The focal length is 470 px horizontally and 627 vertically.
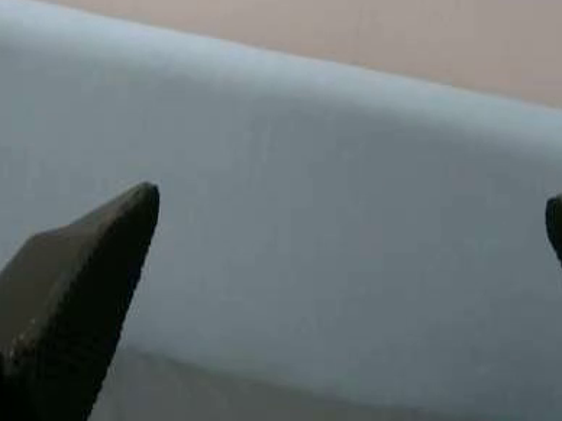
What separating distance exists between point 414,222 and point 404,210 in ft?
0.067

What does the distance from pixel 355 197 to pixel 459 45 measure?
0.932 ft

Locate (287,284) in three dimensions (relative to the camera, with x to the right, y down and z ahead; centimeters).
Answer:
(1.2, 8.6, 72.9)

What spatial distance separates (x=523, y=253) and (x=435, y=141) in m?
0.185

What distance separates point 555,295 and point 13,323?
76.0 cm

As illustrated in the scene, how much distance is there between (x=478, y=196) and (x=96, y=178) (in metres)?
0.577

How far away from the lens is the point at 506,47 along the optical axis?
765 millimetres

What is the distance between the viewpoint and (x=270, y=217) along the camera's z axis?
0.715 meters

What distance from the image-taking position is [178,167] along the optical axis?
71.9cm

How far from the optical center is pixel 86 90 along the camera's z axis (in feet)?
2.353

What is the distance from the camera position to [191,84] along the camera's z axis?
698 mm

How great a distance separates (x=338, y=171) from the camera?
692mm

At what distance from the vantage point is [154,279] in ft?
2.465

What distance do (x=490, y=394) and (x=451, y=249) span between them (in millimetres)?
192

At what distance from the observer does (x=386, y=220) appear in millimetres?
695

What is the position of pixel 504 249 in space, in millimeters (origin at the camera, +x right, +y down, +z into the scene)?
(334, 44, 680)

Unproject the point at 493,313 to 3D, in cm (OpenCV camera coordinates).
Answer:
(32.5, 11.8, 69.8)

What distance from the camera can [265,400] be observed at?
0.694m
